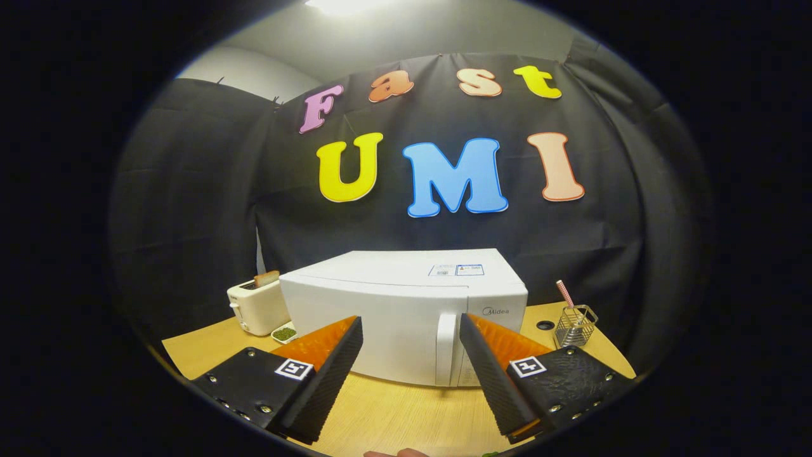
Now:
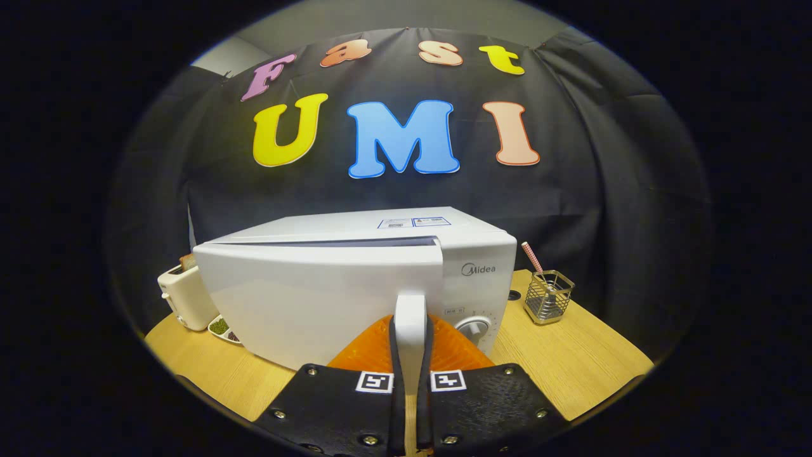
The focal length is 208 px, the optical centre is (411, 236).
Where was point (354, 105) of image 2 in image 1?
[408, 146]
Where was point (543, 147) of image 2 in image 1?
[587, 179]
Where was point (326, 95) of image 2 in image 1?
[381, 135]
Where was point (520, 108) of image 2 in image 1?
[563, 138]
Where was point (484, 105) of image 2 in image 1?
[529, 138]
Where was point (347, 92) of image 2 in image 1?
[400, 131]
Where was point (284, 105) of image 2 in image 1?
[343, 143]
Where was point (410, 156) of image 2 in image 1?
[462, 196]
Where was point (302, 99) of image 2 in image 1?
[359, 137]
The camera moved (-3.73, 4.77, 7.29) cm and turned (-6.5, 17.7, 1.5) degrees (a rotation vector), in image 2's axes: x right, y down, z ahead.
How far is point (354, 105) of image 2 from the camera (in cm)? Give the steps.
Same point in image 1: (408, 146)
Lens distortion: too large to triangulate
Estimated depth ≈ 54.8 cm
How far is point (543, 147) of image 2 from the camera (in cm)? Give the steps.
Same point in image 1: (587, 179)
Lens distortion: too large to triangulate
Estimated depth ≈ 54.2 cm
